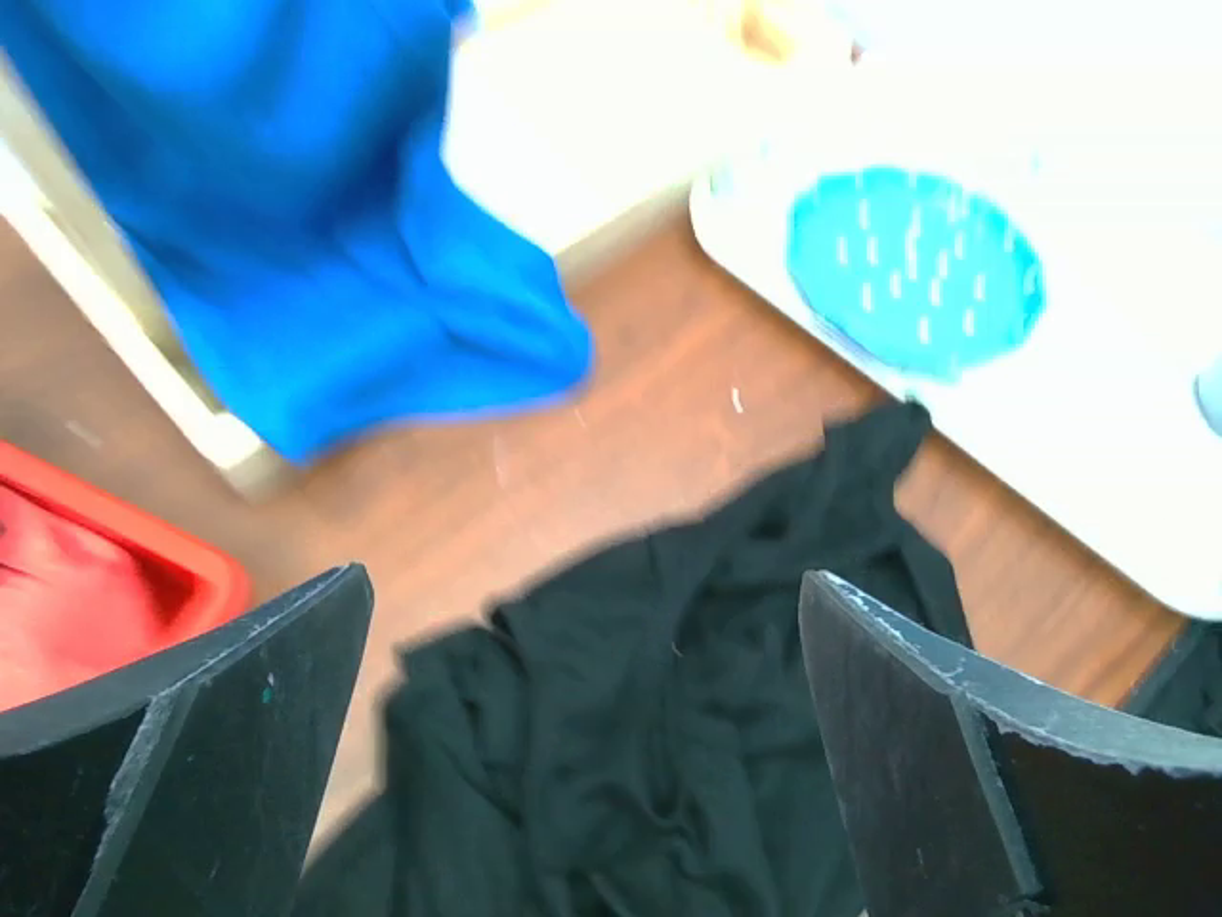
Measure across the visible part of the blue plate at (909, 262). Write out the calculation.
Actual span ≈ 18.8 cm
Opposite edges: (795, 207), (1029, 331)
Apparent span = √((1029 - 795)² + (331 - 207)²) = 265 px
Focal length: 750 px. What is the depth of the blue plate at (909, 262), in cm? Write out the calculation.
Depth = focal length × actual span / apparent span = 750 × 18.8 / 265 = 53.2 cm
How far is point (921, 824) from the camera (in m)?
0.090
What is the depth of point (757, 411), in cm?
49.1
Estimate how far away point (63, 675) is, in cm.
30.3
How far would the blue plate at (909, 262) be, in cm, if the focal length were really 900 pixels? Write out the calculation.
Depth = focal length × actual span / apparent span = 900 × 18.8 / 265 = 63.8 cm
